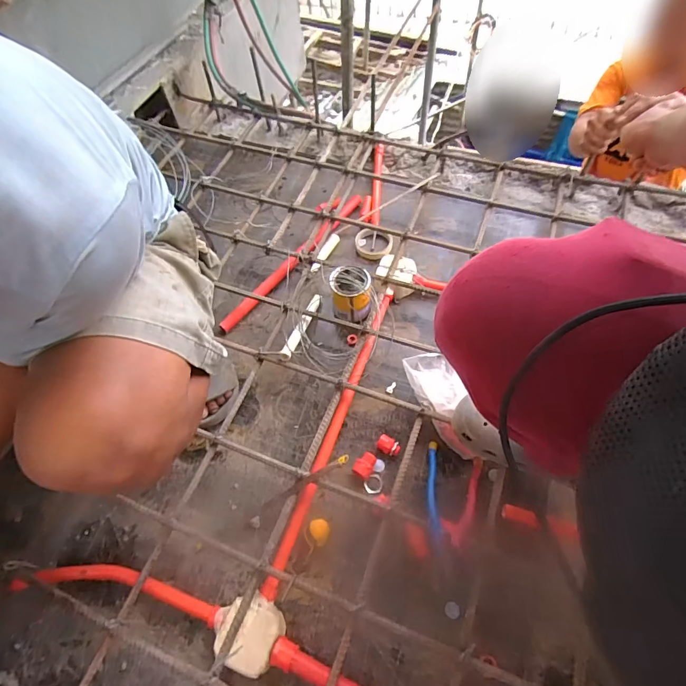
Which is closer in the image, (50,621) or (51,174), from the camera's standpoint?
(51,174)

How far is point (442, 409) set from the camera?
731 mm

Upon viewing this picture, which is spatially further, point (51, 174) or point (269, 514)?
point (269, 514)

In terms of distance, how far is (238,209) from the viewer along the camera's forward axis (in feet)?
3.773

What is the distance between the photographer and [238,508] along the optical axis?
0.737 meters

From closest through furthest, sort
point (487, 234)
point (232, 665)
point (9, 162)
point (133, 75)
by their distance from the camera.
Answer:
point (9, 162)
point (232, 665)
point (487, 234)
point (133, 75)

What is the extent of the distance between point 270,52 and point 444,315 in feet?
4.766

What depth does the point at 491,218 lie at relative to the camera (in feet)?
3.233

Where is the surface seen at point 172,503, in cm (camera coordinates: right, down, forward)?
(-30.6, 28.9, 73.5)

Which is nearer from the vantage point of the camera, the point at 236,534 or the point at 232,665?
the point at 232,665

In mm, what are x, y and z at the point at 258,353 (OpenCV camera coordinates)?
(-169, 22, 818)

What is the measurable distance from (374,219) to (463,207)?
0.228 meters

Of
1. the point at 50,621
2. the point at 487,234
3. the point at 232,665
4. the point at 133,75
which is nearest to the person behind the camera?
the point at 232,665

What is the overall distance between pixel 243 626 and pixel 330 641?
5.34 inches

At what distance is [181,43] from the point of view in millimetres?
1265

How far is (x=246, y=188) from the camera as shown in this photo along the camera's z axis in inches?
46.57

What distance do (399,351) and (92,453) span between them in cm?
62.3

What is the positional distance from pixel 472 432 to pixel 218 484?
471 millimetres

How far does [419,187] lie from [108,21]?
0.998 metres

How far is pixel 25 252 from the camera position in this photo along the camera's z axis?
0.908 feet

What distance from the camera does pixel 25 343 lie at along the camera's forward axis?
38.3 cm

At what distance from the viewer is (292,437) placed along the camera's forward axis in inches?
31.30

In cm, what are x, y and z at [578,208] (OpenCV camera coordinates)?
(60.7, -34.8, 105.7)
